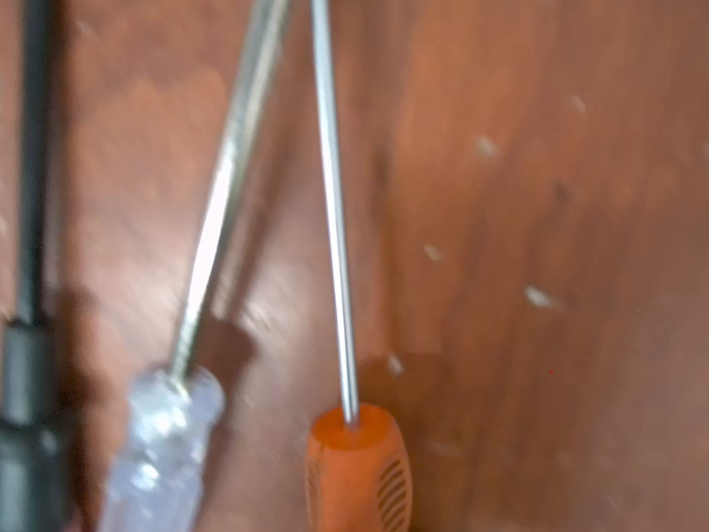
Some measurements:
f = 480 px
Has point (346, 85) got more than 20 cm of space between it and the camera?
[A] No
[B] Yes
[A]
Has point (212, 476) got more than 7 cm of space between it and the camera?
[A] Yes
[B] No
[A]
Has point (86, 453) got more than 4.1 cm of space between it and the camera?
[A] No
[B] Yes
[B]
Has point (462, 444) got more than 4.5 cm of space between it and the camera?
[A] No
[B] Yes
[B]
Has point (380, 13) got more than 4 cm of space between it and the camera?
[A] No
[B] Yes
[B]
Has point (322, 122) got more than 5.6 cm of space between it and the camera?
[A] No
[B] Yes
[B]
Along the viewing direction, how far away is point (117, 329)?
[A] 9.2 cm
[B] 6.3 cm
[A]
